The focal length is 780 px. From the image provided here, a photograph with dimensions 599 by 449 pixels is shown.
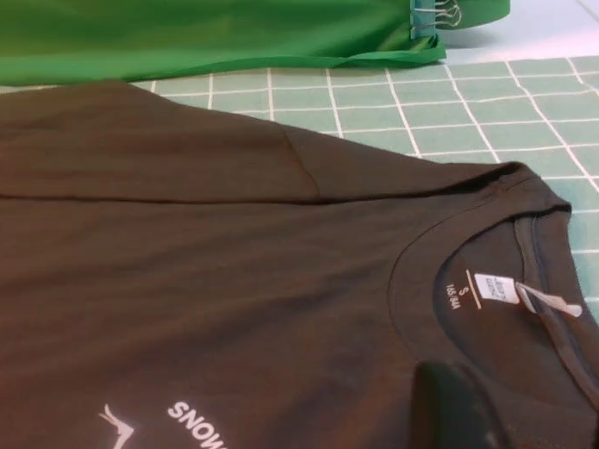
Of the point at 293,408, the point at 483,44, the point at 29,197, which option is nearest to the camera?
the point at 293,408

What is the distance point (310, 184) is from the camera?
0.470 metres

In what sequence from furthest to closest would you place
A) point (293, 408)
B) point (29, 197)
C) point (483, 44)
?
point (483, 44)
point (29, 197)
point (293, 408)

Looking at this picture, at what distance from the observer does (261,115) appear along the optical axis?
1.805ft

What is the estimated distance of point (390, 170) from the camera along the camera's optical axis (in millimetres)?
475

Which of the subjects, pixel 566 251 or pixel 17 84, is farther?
pixel 17 84

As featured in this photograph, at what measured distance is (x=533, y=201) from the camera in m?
0.434

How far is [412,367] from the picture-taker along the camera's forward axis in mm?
342

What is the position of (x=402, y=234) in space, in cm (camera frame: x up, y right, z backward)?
(-0.6, 5.5, -42.4)

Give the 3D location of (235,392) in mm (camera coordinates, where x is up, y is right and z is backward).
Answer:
(-72, -27, -335)

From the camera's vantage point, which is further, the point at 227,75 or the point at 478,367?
the point at 227,75

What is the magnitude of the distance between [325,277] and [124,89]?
26.4cm

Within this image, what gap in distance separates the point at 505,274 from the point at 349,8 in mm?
284

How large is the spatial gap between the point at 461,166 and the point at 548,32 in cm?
21.8

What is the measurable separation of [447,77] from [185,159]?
0.204m

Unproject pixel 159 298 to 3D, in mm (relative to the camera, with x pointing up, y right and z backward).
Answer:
(-38, -71, -392)

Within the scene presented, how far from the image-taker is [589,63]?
573mm

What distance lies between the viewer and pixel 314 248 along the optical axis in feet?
1.380

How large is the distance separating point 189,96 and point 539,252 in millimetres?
294

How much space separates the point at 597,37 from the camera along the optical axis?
613 millimetres

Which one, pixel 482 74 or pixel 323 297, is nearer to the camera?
pixel 323 297

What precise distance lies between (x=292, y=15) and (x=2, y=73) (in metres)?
0.230

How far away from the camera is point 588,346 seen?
0.342 meters
